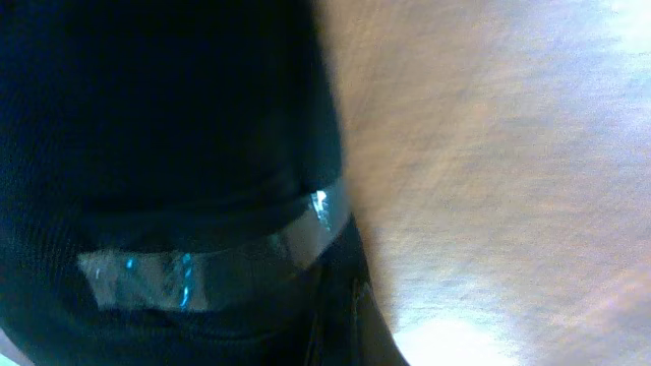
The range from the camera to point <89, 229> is 0.116 m.
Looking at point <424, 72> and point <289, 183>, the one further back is point <289, 183>.
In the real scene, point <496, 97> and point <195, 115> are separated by 0.078 m, point to point.
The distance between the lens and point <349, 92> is 0.088 m.
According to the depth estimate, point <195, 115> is 0.092 m from the camera.
